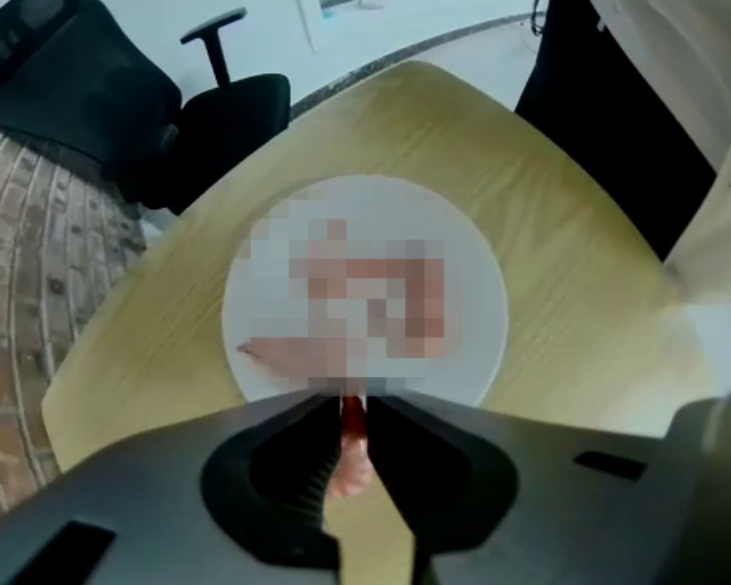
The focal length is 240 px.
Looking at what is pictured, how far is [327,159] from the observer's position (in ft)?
0.509

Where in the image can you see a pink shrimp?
(347, 462)

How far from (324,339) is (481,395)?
0.276 ft

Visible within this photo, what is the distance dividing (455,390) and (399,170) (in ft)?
0.451

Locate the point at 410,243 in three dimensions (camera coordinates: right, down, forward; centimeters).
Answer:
(2.5, -2.7, 13.0)

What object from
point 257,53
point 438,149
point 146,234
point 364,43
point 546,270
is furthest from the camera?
point 364,43

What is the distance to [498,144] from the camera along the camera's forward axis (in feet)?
0.487

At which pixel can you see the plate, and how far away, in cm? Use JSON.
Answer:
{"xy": [474, 277], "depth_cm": 12.4}

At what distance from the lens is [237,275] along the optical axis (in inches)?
5.12

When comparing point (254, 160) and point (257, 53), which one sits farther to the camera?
point (257, 53)

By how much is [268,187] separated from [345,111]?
0.299ft

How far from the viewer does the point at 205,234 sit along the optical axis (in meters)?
0.151

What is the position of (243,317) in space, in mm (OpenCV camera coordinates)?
(-68, 15, 126)

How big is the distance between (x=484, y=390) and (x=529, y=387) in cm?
3.6

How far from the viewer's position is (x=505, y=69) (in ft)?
3.536

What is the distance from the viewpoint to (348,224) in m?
0.135

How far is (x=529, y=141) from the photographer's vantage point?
148 mm

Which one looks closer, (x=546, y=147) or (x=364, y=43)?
(x=546, y=147)

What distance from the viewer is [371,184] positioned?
0.447ft
